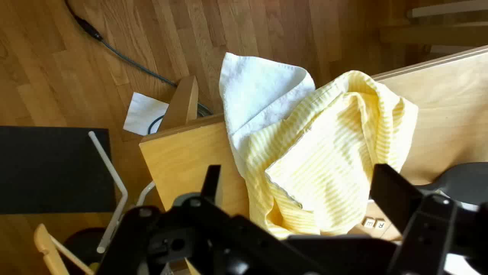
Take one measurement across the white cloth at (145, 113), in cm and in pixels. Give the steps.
True size ~ 15.9 cm
Endpoints: (139, 134), (151, 97)
Size in pixels = sqrt((151 - 139)**2 + (134 - 97)**2) = 39 px
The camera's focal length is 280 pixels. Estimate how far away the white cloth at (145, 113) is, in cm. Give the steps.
Distance from the camera = focal length * true size / size in pixels = 280 * 15.9 / 39 = 114.2 cm
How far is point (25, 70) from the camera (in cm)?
100.3
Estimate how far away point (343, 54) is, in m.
1.168
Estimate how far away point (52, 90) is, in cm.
104.1
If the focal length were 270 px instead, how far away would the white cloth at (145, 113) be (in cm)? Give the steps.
Distance from the camera = focal length * true size / size in pixels = 270 * 15.9 / 39 = 110.1 cm
